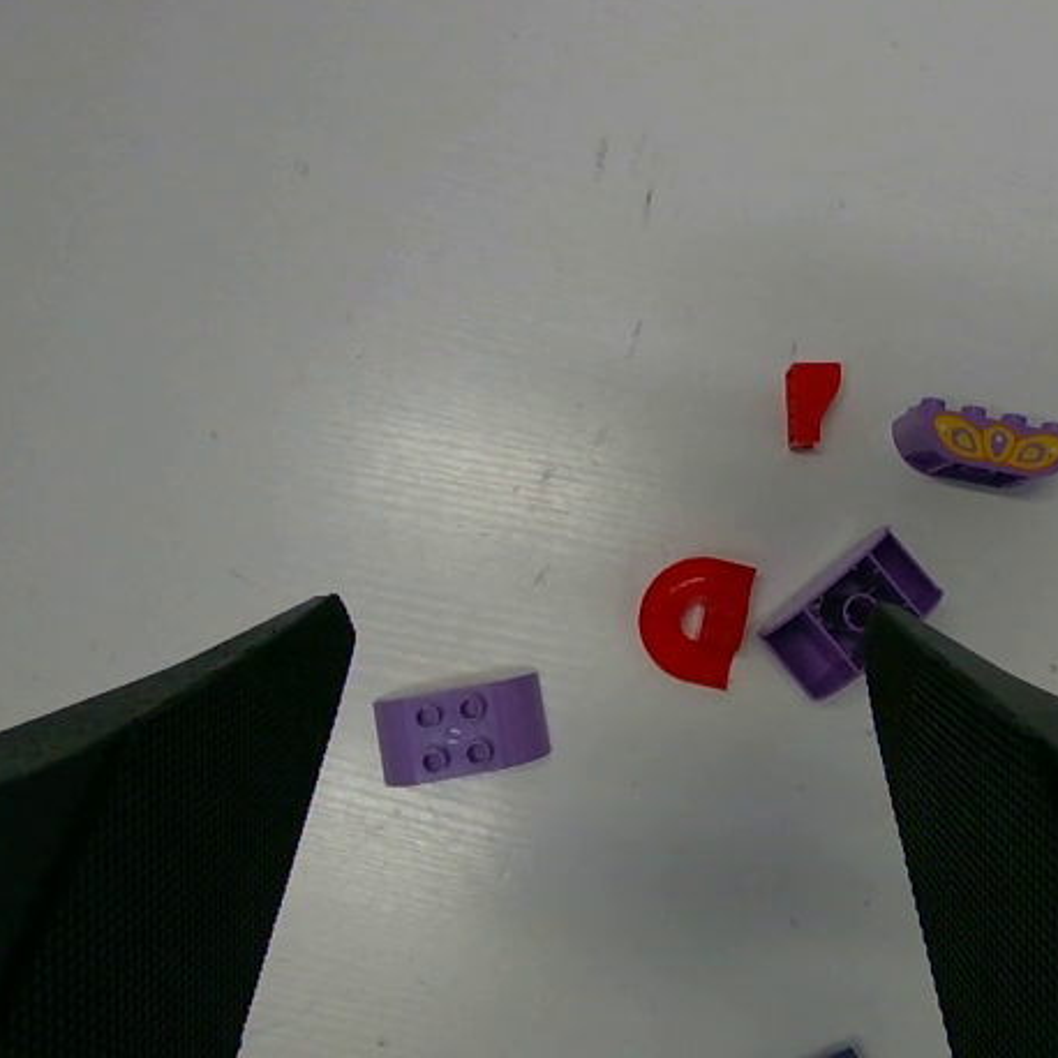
<question>How long is the purple brick at (470, 728) please? Use a full sentence.</question>
<answer>From one end to the other, the purple brick at (470, 728) is roughly 0.060 metres.</answer>
<question>Estimate the purple brick at (470, 728)'s real width, not how big it looks in the image. Use a full sentence.</question>
<answer>Measured across, the purple brick at (470, 728) comes to 0.031 metres.</answer>
<question>What depth would a depth sensor at the camera report for the purple brick at (470, 728)? Use a full sentence.</question>
<answer>From the lens, the purple brick at (470, 728) is about 0.326 metres away.</answer>
